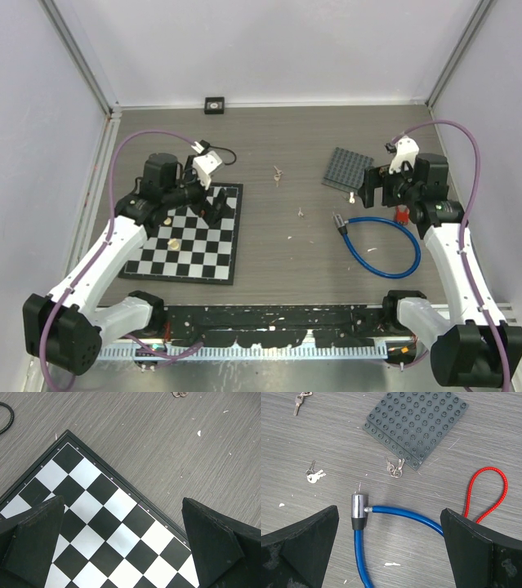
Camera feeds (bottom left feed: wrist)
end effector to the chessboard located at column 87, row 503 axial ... 7.9 cm
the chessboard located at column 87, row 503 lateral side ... Left
